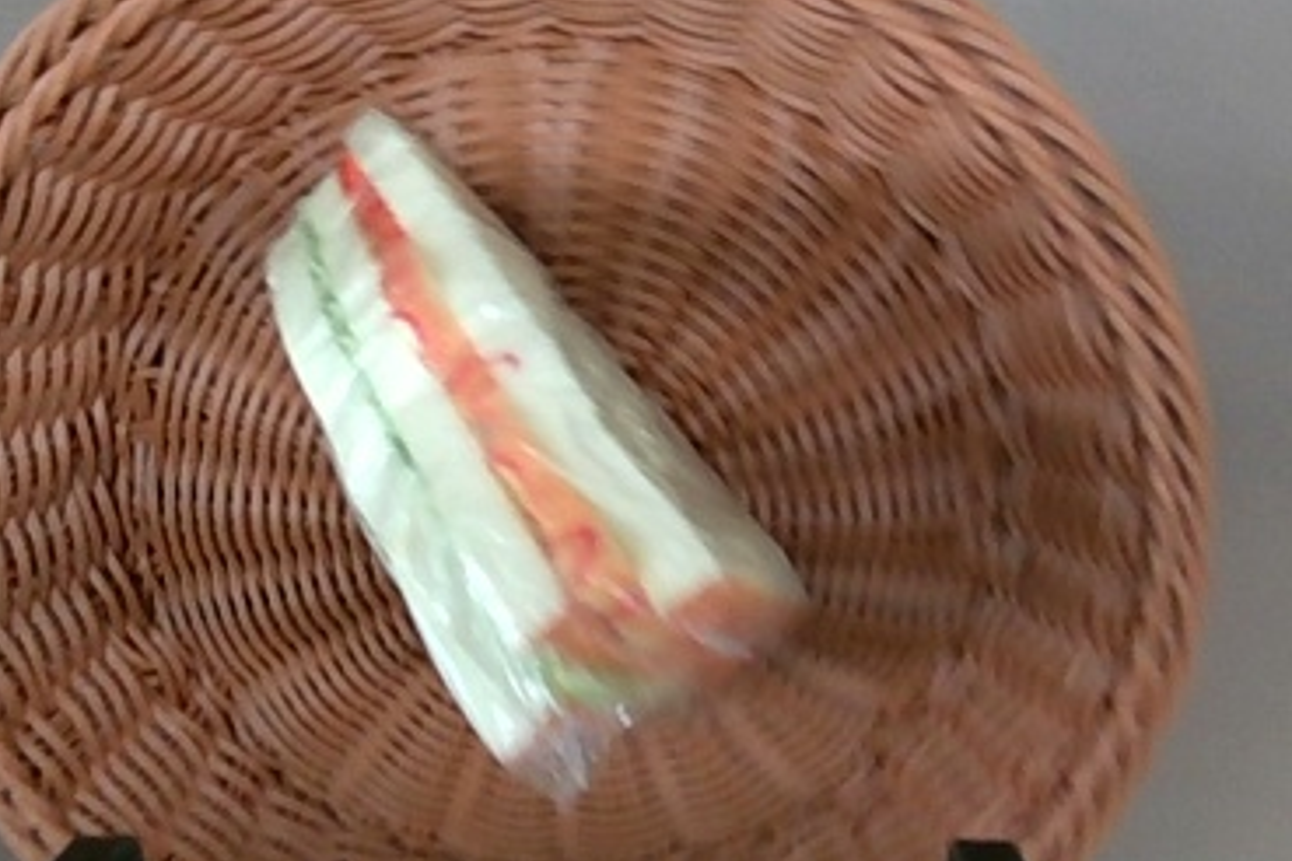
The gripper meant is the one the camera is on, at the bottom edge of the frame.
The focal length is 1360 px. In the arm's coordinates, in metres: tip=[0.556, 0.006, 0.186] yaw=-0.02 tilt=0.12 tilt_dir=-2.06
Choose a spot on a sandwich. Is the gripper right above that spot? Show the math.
Sandwich: at (519, 460)
Going straight down, the gripper lands at: (599, 647)
Offset right in the image ~ -0.016 m
Offset up in the image ~ 0.024 m
Image right, in the arm's axes = (cos(yaw), sin(yaw)) = (cos(-0.02), sin(-0.02)) = (1.000, -0.020)
Image up, in the arm's axes = (-sin(yaw), cos(yaw)) = (0.020, 1.000)
Move = offset right * image right + offset up * image up = -0.016 * (1.000, -0.020) + 0.024 * (0.020, 1.000) = (-0.016, 0.024) m
Target = tip + move = (0.556, 0.006) + (-0.016, 0.024) = (0.540, 0.030) m
Length of the move = sqrt((-0.016)**2 + 0.024**2) = 0.029 m
Lined up (within 0.02 m)? 0.029 >= 0.02, so no
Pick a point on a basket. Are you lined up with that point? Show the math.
Basket: at (85, 232)
Going straight down, the gripper lands at: (599, 647)
Offset right in the image ~ -0.122 m
Offset up in the image ~ 0.056 m
Image right, in the arm's axes = (cos(yaw), sin(yaw)) = (cos(-0.02), sin(-0.02)) = (1.000, -0.020)
Image up, in the arm's axes = (-sin(yaw), cos(yaw)) = (0.020, 1.000)
Move = offset right * image right + offset up * image up = -0.122 * (1.000, -0.020) + 0.056 * (0.020, 1.000) = (-0.121, 0.058) m
Target = tip + move = (0.556, 0.006) + (-0.121, 0.058) = (0.435, 0.064) m
Length of the move = sqrt((-0.121)**2 + 0.058**2) = 0.134 m
Lined up (within 0.02 m)? 0.134 >= 0.02, so no
